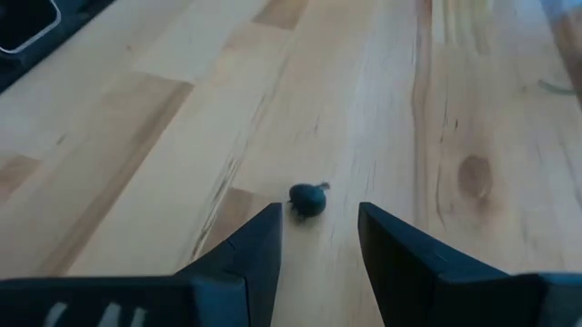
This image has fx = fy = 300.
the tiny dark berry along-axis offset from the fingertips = 1.2 cm.
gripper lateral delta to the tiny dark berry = 0.6 cm to the left.
